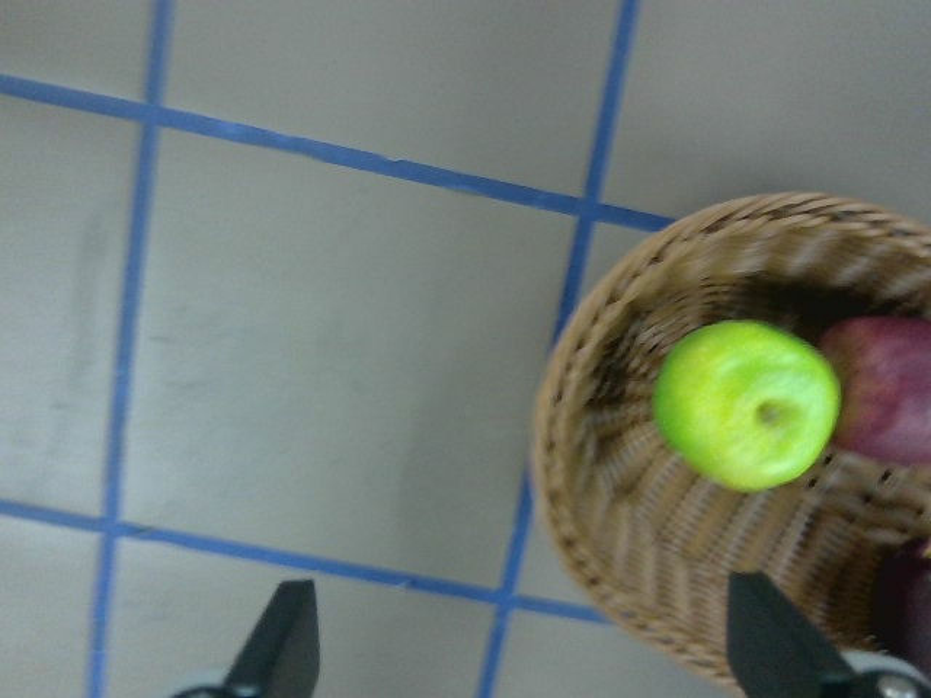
- Tell me the sideways distance I'd have to cover to line up with the green apple. (Unit: m) A rough figure will do.
- right: 0.11 metres
- In the image, to point at the green apple, up or down for the end effector?
- up
- In the direction the fingers point, how far is the green apple ahead of the jaws in m? A rough figure will do.
- approximately 0.15 metres
